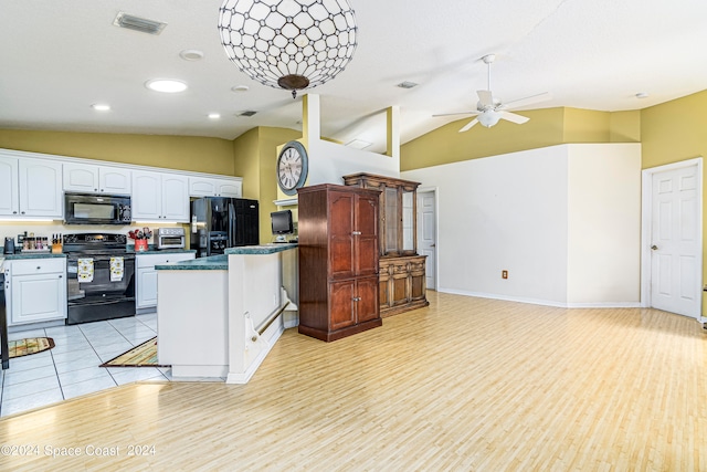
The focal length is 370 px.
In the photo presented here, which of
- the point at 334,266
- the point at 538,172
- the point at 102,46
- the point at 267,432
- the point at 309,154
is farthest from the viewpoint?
the point at 538,172

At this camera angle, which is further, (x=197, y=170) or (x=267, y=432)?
(x=197, y=170)

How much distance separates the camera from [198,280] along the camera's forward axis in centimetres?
281

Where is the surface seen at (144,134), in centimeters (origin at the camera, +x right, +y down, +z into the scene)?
(-311, -151, 543)

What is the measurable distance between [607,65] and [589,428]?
3.84m

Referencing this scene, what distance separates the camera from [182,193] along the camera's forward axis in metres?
5.57

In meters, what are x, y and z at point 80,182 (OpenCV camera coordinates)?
(-3.53, -0.68, 4.72)

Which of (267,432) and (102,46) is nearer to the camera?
(267,432)

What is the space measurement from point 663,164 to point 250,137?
6.04 meters

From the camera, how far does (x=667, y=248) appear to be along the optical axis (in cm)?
509

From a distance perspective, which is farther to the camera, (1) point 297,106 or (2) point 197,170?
(2) point 197,170

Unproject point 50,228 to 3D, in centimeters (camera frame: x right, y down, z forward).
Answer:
(-392, -10, 473)

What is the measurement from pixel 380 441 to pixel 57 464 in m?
1.61

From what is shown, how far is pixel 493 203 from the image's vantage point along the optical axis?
6.14 meters

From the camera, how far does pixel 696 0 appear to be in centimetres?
287

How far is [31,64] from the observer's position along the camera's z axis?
3010mm

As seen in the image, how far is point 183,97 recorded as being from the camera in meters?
4.09

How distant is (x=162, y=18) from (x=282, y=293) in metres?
2.82

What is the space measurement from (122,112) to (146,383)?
327 centimetres

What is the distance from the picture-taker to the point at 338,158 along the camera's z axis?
16.3 ft

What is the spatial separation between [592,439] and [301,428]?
1629mm

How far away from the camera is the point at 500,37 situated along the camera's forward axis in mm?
3398

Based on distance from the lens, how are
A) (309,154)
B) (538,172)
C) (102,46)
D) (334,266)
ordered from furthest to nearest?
(538,172)
(309,154)
(334,266)
(102,46)
